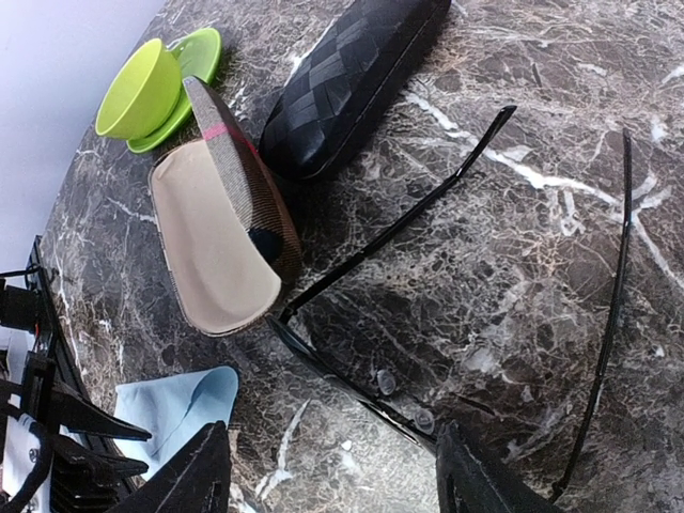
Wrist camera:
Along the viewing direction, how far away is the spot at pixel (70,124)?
50.9 centimeters.
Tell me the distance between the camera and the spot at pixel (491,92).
16.6 centimeters.
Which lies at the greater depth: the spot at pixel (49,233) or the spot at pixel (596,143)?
The spot at pixel (49,233).
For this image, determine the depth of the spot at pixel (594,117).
13.5 centimeters.
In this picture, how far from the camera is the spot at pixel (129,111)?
27.4 centimeters.
